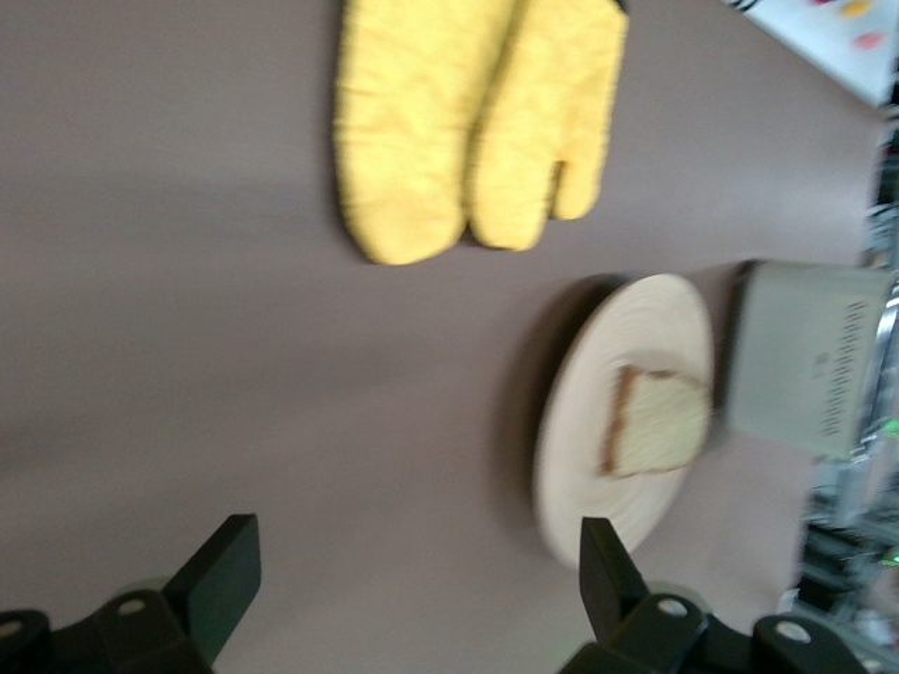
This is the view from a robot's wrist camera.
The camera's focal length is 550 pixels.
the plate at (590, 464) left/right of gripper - Right
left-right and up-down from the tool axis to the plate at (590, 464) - Right by 14.5 centimeters; down by 9.1 centimeters
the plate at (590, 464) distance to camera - 54.0 centimeters
